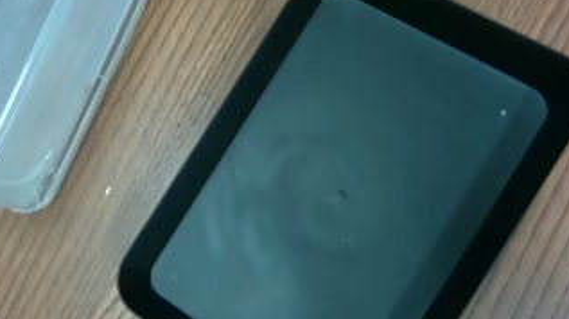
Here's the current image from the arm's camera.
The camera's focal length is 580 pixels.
- sensor-to-surface at (268, 153) distance: 15.9 in
- the surface at (453, 246) camera distance: 15.3 in
- depth at the surface at (255, 155): 15.9 in
- the surface at (541, 257) distance to camera: 15.2 in
- camera range to the surface at (297, 11): 16.1 in
